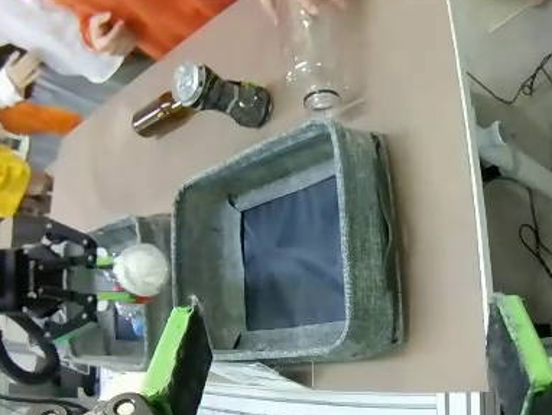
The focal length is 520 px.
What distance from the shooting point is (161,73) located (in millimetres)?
993

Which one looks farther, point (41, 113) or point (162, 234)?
point (41, 113)

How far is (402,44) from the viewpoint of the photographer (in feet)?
1.805

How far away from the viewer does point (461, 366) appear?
17.33 inches

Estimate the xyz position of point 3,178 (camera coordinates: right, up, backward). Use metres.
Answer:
(-1.479, 0.136, -2.588)

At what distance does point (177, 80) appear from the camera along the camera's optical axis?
2.121 ft

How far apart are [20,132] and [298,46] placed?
117.87 inches

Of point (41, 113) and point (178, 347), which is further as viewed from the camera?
point (41, 113)

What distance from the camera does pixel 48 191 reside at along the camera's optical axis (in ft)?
9.213

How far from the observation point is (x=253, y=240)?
2.203 feet

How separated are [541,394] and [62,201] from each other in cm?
136.2

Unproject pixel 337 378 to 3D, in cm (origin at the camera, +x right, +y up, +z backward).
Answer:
(6.3, -18.5, -54.5)

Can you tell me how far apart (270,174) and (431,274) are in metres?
0.240

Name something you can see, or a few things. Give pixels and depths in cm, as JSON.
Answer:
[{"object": "brown bottle", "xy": [159, 114], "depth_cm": 86.5}, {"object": "basket", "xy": [369, 239], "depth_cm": 47.2}]

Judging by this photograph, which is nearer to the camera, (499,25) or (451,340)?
(451,340)

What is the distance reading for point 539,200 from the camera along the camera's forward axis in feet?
4.050

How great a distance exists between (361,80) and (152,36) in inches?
22.06

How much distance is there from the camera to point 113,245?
0.935 meters
